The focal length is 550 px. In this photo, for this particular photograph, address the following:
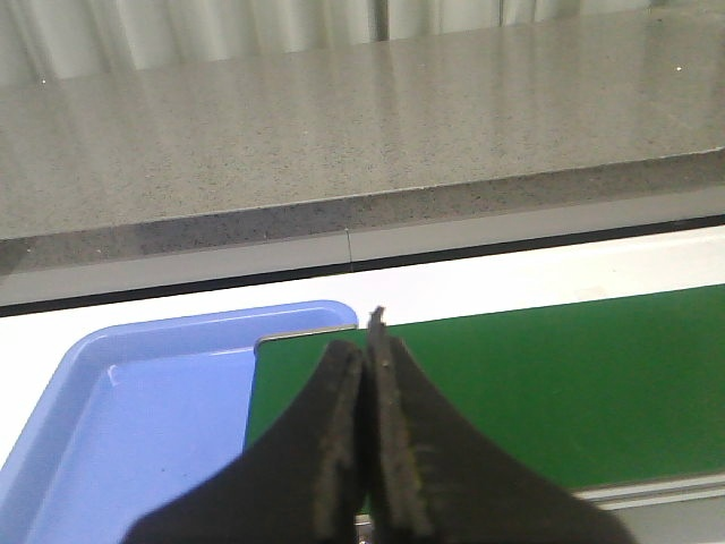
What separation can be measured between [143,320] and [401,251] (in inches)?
10.99

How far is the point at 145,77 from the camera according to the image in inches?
41.37

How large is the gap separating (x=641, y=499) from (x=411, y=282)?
31.4 centimetres

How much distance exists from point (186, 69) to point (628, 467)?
1.016 meters

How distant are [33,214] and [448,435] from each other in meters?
0.634

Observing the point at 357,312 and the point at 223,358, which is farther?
the point at 357,312

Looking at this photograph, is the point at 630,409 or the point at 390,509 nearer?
the point at 390,509

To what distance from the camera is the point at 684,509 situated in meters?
0.315

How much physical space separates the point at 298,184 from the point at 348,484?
20.59 inches

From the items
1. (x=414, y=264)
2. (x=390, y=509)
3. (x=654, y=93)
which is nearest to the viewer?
(x=390, y=509)

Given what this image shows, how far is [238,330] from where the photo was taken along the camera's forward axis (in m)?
0.513

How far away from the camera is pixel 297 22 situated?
109.2cm

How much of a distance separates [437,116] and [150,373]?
1.508 ft

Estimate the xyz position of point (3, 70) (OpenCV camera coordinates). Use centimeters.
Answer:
(-70.8, -34.7, 110.2)

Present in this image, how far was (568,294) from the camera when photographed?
1.780 ft

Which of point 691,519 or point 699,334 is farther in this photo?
point 699,334

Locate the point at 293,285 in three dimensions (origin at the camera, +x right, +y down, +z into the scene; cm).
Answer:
(-7.6, 4.1, 60.3)

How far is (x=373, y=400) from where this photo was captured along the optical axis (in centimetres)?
9.9

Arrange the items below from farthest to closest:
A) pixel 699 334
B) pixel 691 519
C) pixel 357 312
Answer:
1. pixel 357 312
2. pixel 699 334
3. pixel 691 519

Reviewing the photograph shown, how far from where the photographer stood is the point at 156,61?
1.118 metres

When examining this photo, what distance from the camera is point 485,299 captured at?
21.56 inches

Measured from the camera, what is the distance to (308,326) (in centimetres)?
51.4

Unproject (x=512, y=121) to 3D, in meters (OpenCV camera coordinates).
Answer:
(0.180, -0.151, 0.674)
